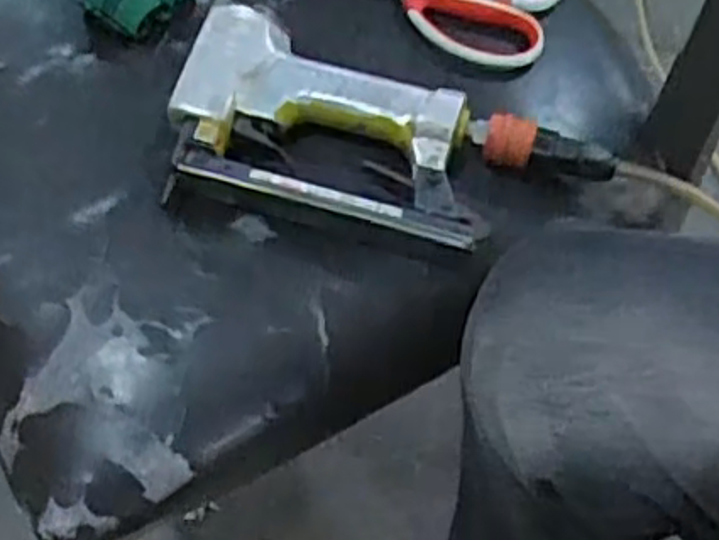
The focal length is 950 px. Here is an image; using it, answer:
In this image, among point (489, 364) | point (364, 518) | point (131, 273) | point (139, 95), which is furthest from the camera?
point (364, 518)

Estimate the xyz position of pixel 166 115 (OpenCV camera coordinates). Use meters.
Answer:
(-0.114, -0.091, 0.562)

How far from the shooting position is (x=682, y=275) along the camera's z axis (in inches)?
17.07

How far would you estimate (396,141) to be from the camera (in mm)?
560

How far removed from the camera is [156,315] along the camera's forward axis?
0.518 meters

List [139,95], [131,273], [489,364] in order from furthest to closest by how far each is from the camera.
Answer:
[139,95] > [131,273] > [489,364]

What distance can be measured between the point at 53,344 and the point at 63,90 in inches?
6.86

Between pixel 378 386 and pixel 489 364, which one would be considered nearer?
pixel 489 364

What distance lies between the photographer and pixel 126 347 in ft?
1.664

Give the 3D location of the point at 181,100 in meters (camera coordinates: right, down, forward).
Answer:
(-0.103, -0.098, 0.548)

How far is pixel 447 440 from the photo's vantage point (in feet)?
3.153

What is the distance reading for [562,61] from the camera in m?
0.610

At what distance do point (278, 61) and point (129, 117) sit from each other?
0.097 meters

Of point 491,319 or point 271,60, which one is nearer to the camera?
point 491,319

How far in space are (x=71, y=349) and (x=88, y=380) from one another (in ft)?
0.070

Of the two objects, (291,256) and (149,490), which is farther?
(291,256)

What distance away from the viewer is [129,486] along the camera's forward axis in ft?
1.610

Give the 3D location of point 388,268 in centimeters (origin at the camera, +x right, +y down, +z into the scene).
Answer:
(1.6, -0.1, 54.2)

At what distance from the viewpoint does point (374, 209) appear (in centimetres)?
53.5

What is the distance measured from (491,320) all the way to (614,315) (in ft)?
0.212

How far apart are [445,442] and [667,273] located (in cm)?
55.4

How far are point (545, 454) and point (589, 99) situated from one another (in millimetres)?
251

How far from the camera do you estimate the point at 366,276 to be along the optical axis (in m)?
0.543
